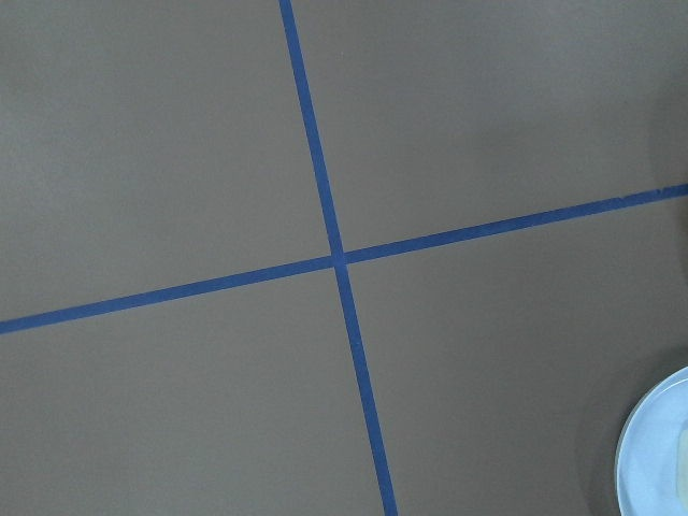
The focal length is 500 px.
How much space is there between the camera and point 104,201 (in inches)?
15.89

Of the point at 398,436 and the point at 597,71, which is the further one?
the point at 597,71

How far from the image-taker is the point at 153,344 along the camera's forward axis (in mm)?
393

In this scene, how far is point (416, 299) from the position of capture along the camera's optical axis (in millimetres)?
396

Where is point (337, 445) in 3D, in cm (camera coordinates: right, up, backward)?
(-0.6, -14.2, -38.6)

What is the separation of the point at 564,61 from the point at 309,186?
0.235 meters

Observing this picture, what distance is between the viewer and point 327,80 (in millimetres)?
412

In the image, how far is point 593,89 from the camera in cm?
41.0

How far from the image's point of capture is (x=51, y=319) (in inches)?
15.57

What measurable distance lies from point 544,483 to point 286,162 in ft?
1.054

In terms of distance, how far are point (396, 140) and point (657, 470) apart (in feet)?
1.072

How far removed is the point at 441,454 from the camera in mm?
385

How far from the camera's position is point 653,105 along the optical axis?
0.408m

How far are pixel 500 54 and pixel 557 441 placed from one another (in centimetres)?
31.3

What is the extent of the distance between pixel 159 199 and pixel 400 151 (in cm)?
19.8

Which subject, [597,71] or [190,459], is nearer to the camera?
[190,459]

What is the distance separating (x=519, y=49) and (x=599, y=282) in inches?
7.89

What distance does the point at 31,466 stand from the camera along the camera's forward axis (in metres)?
0.385

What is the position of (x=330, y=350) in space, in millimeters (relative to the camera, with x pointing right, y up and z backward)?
(-11, -71, -392)

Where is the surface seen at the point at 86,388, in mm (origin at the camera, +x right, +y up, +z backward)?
(-202, -100, -390)
